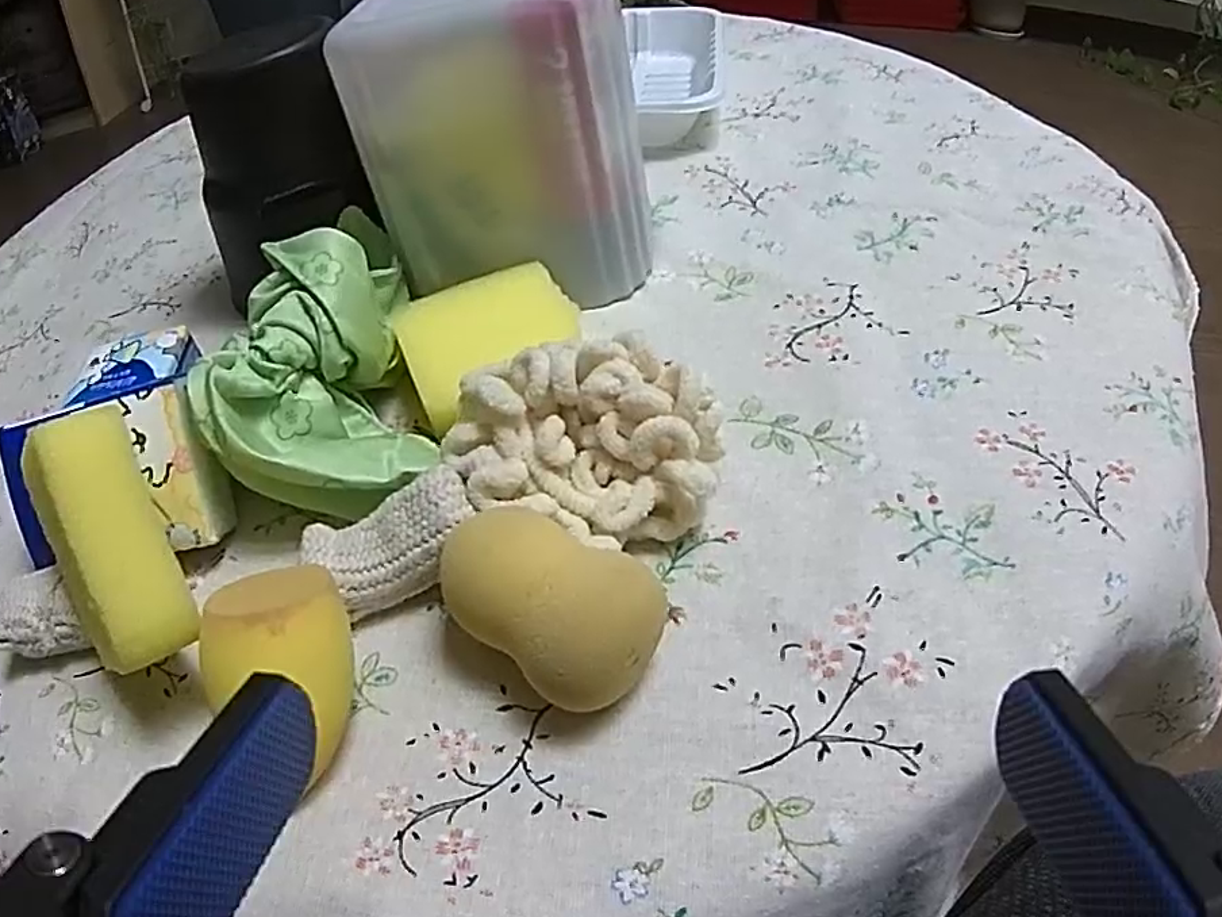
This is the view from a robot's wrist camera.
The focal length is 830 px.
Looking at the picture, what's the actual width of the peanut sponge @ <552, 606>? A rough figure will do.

3 cm

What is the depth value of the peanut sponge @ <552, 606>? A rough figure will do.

18 cm

